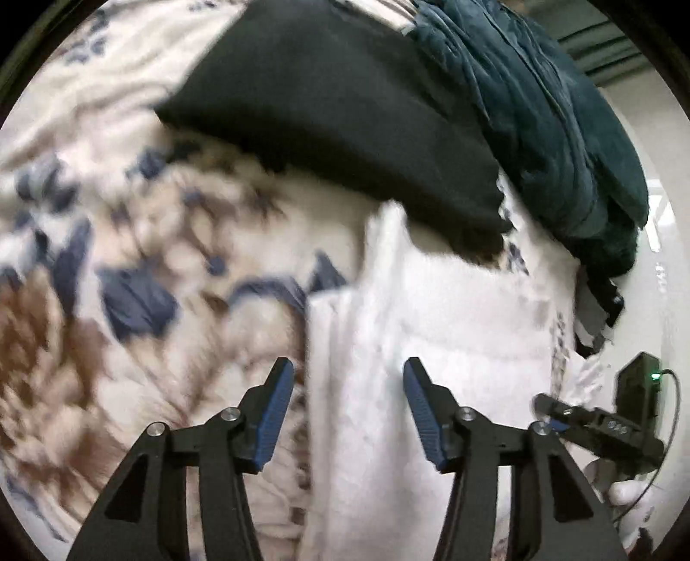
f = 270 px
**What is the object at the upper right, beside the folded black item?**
It is a bunched, dark teal fabric item.

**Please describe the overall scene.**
A robotic gripper with black jaws and blue pads is positioned above a surface covered with floral-patterned fabric. A fuzzy white fabric item lies near the jaws, with a folded black fabric item and a dark teal fabric item beyond it. Another piece of black mechanical equipment with a cable is visible on the right.

**Quick one: depth of the white knit sweater located at x=453, y=328? [cm] Round it. Don't use digits.**
Eighteen centimetres.

**i need the depth for the folded black garment located at x=345, y=112
[cm] Round it. Don't use digits.**
Fourteen centimetres.

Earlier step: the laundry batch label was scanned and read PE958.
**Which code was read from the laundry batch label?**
PE958

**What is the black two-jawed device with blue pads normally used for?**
It is normally used for grasping and holding objects.

**Please report the distance between the lens and the surface at x=276, y=464. [cm] Round it. Don't use digits.**
Thirteen centimetres.

**Are the camera and the floral blanket located at x=130, y=276 separated by more than 17 centimetres?**
No.

